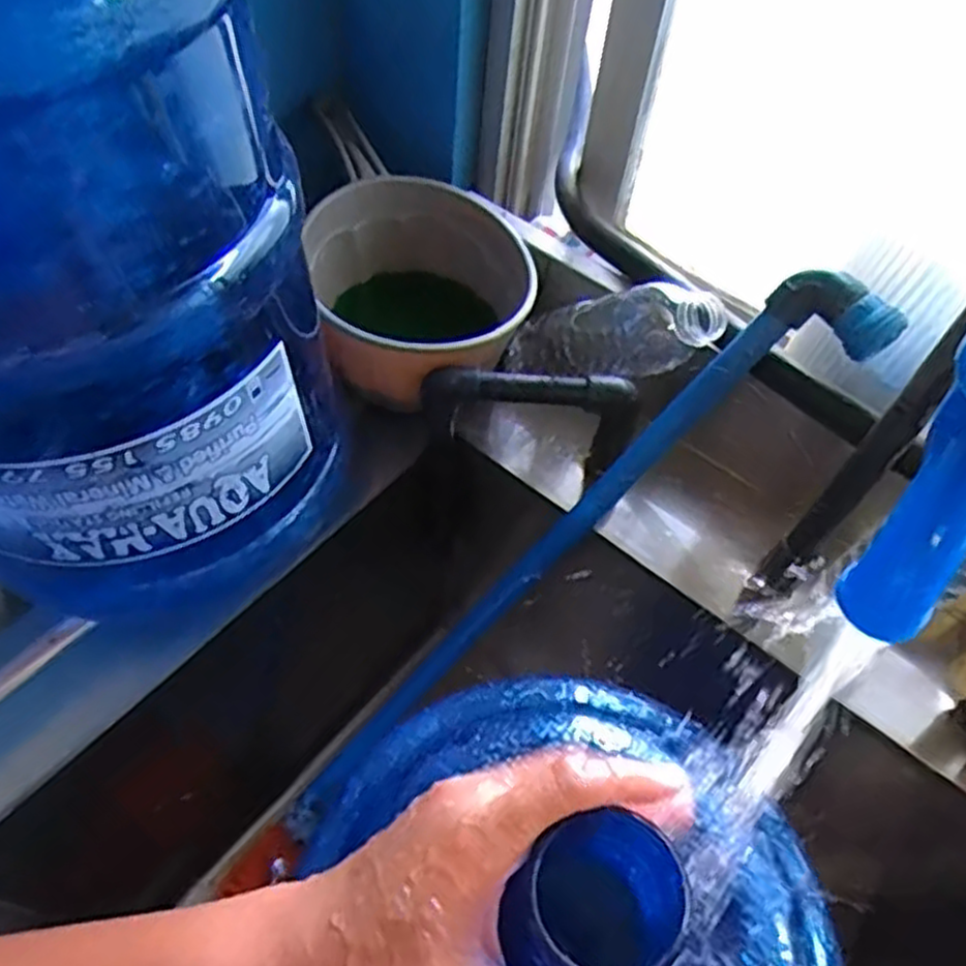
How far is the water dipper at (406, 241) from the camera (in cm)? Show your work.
Opposite edges: (309, 277), (538, 277)
Physical size ≈ 17.7 cm
Apparent size = 538 - 309 = 229 px
Focal length ≈ 790 px
Depth = focal length · physical size / apparent size = 790 · 17.7 / 229 = 61.1 cm
